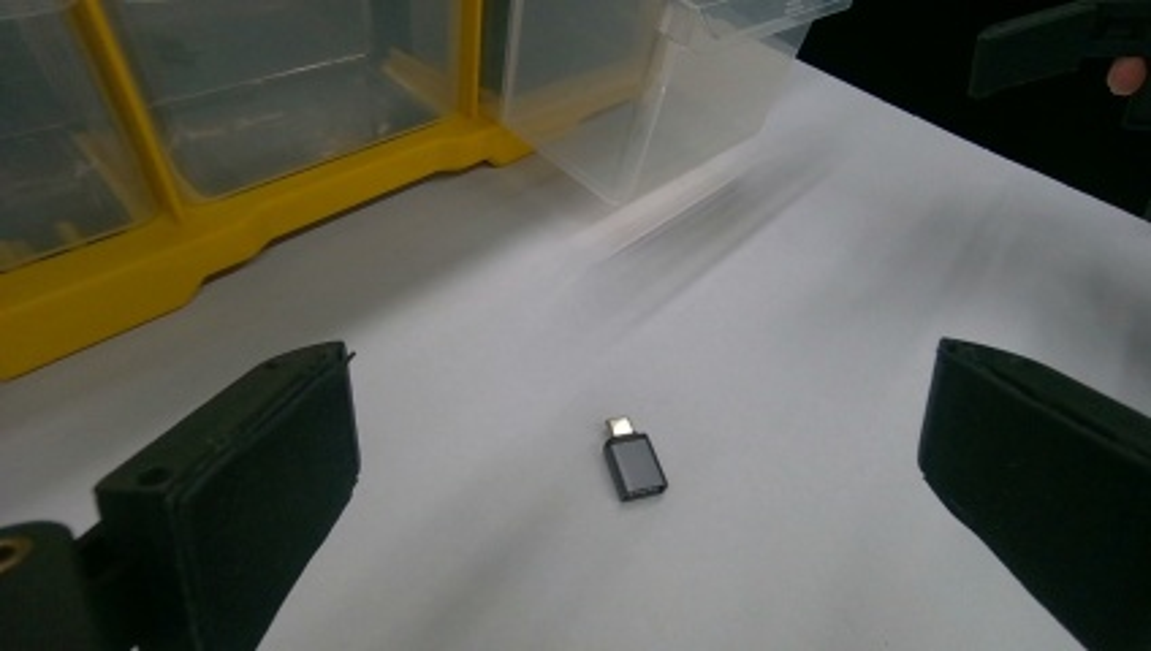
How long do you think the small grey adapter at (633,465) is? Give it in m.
about 0.026 m
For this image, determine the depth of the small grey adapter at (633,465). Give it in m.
about 0.177 m
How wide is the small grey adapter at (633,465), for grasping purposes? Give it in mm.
about 14 mm
